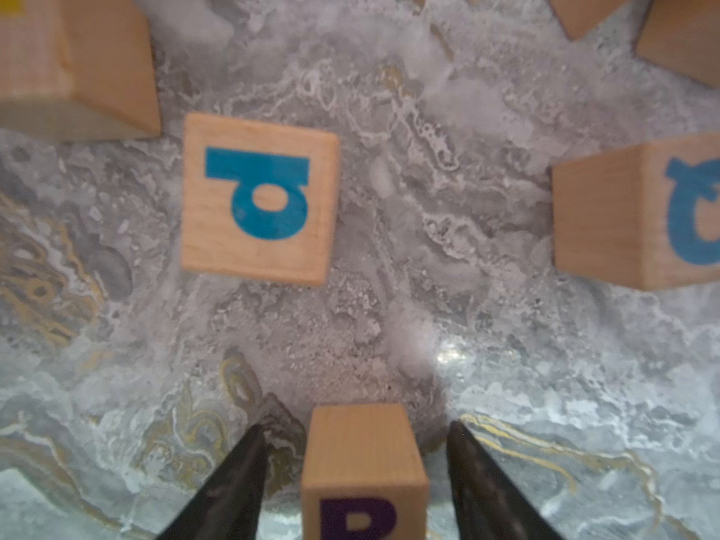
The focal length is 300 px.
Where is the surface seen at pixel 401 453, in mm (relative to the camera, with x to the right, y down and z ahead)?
(10, 43, 77)

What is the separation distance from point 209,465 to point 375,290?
76 millimetres

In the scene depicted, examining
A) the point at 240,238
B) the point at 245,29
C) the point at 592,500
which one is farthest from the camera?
the point at 592,500

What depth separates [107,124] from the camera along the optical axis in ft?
0.229

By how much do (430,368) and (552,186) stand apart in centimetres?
6.3

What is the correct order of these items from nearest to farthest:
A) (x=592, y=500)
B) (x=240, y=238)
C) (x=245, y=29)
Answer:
(x=240, y=238) → (x=245, y=29) → (x=592, y=500)

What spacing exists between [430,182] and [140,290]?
9.1 centimetres

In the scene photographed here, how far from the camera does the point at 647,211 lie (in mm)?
63

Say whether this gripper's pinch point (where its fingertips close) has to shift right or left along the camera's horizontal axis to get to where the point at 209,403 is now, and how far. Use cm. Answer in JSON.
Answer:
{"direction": "left", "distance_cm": 4.7}

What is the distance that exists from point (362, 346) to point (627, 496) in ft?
0.355

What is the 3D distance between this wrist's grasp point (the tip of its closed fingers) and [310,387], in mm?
21

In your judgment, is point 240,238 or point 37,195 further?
point 37,195

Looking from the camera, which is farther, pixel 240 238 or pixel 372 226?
pixel 372 226

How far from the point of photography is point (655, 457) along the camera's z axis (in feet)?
0.349

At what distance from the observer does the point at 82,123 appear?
68 millimetres

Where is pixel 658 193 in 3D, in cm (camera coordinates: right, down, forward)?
(6.1, -1.5, 6.2)

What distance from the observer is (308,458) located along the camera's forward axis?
0.077m

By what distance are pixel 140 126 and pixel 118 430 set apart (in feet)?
0.284

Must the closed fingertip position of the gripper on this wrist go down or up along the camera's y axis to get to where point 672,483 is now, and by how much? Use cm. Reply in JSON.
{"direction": "down", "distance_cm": 2.1}

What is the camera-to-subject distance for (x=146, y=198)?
86mm

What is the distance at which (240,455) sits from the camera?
0.079 m

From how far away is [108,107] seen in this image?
0.063 m

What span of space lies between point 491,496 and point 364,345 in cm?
4.6

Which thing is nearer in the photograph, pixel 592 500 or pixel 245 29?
pixel 245 29

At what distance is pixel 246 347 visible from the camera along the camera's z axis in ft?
0.307

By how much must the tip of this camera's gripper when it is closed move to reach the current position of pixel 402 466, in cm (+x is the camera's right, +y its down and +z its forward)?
(1.1, -0.5, -2.3)

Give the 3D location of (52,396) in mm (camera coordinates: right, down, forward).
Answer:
(-95, 36, 93)
